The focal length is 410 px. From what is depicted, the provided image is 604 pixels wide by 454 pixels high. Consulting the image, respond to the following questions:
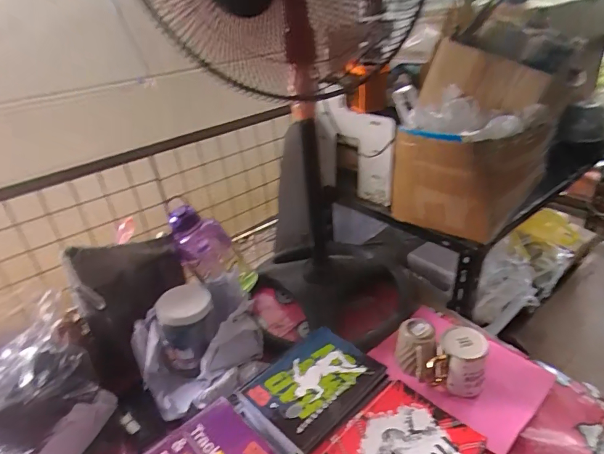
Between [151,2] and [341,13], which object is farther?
[151,2]

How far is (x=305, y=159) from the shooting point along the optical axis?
42.99 inches

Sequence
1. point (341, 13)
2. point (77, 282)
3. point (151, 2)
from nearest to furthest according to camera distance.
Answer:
point (341, 13) → point (151, 2) → point (77, 282)

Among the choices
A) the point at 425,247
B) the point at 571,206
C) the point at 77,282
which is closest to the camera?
the point at 77,282

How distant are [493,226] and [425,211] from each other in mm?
141

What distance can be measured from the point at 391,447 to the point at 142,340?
486 mm

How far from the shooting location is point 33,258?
2.496 feet

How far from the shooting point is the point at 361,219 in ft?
4.172

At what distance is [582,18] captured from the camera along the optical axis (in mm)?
1120

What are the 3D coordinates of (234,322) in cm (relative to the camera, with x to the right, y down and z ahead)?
(-12.9, 18.1, 77.5)

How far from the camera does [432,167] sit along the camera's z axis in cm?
81.8

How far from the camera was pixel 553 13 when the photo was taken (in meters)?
1.027

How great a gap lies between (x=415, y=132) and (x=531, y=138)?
220 mm

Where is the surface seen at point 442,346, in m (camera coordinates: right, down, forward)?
(0.247, 0.211, 0.715)

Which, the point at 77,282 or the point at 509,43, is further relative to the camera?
the point at 509,43

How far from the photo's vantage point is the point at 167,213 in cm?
87.6

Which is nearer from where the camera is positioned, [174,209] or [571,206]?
[174,209]

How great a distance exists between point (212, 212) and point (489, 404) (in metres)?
0.694

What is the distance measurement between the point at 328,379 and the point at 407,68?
34.10 inches

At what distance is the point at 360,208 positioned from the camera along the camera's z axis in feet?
3.391

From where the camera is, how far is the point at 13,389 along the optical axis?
580 millimetres

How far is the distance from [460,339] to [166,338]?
1.729ft

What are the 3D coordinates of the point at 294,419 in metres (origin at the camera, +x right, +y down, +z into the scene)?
(-0.011, 0.284, 0.601)
